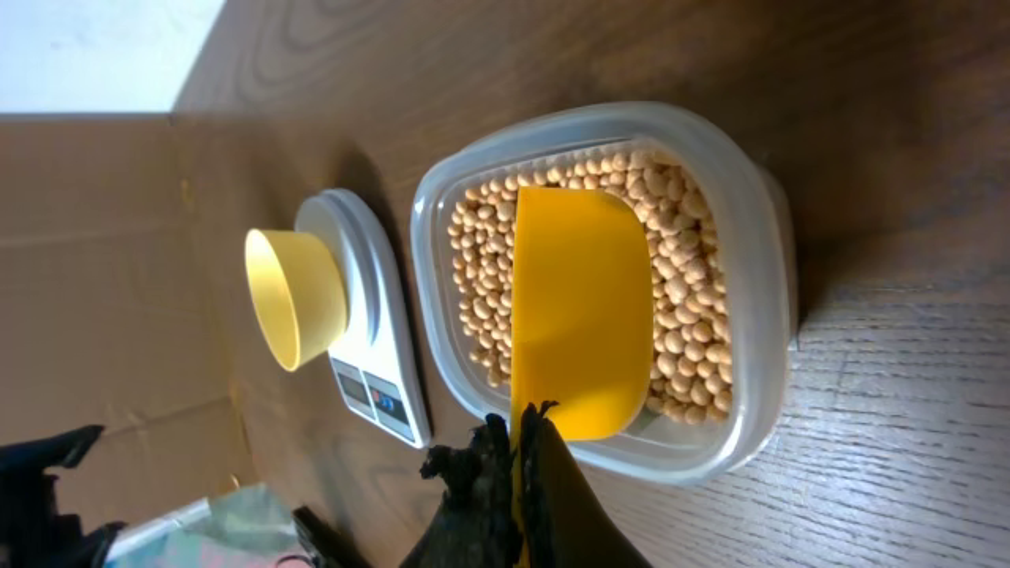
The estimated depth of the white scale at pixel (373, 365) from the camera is 44.0 cm.
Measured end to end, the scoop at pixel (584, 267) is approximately 5.9 cm.
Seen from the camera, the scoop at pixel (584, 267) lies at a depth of 11.8 cm.
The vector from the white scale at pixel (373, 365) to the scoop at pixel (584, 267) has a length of 35.5 cm.
